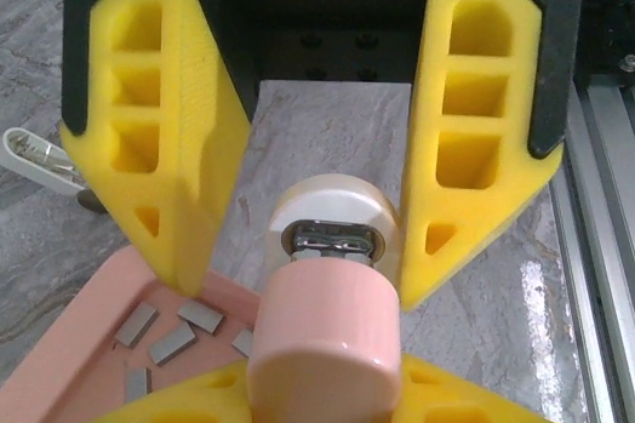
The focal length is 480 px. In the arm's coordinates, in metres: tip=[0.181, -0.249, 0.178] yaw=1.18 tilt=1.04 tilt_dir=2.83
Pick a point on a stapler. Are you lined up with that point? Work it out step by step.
Stapler: pixel (324, 359)
Where the gripper would land if it went straight down: (316, 388)
Offset right in the picture ≈ 0.005 m
Offset up in the picture ≈ -0.005 m, after correcting for the viewing angle (in raw pixels, the point is above the landing spot)
Picture right, in the arm's axes = (cos(yaw), sin(yaw)) = (cos(1.18), sin(1.18)) = (0.381, 0.925)
Picture up, in the arm's axes = (-sin(yaw), cos(yaw)) = (-0.925, 0.381)
Move = offset right * picture right + offset up * picture up = 0.005 * (0.381, 0.925) + (-0.005) * (-0.925, 0.381) = (0.007, 0.003) m
Target = tip + move = (0.181, -0.249) + (0.007, 0.003) = (0.188, -0.246) m
Length of the move = sqrt(0.007^2 + 0.003^2) = 0.008 m
Lined up (within 0.02 m)? 0.008 < 0.02, so yes
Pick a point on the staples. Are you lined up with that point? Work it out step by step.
Staples: pixel (177, 333)
Where the gripper would land if it went straight down: (316, 388)
Offset right in the picture ≈ -0.100 m
Offset up in the picture ≈ 0.068 m
Picture right, in the arm's axes = (cos(yaw), sin(yaw)) = (cos(1.18), sin(1.18)) = (0.381, 0.925)
Picture up, in the arm's axes = (-sin(yaw), cos(yaw)) = (-0.925, 0.381)
Move = offset right * picture right + offset up * picture up = -0.100 * (0.381, 0.925) + 0.068 * (-0.925, 0.381) = (-0.101, -0.067) m
Target = tip + move = (0.181, -0.249) + (-0.101, -0.067) = (0.080, -0.316) m
Length of the move = sqrt((-0.101)^2 + (-0.067)^2) = 0.121 m
Lined up (within 0.02 m)? 0.121 >= 0.02, so no
